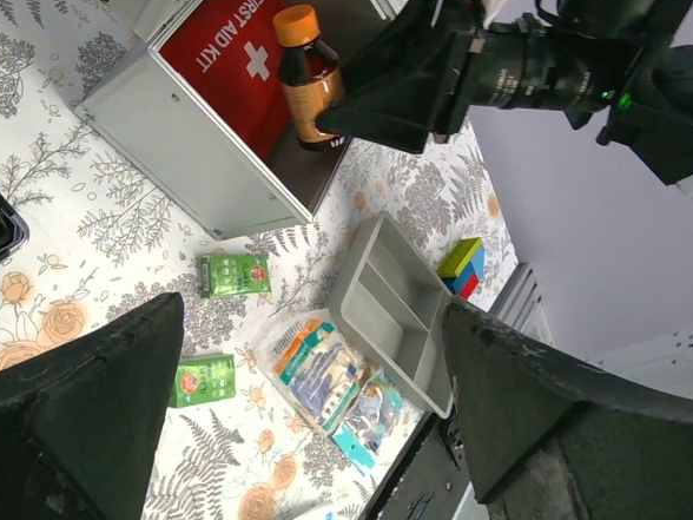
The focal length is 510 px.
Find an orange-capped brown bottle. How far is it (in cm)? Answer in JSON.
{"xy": [308, 65], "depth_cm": 34.6}
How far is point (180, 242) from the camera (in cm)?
42.5
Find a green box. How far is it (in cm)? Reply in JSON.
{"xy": [208, 373], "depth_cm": 40.9}
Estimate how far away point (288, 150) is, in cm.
47.4
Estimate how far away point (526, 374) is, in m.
0.088
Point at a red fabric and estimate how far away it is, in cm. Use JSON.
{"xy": [220, 43], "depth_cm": 43.2}
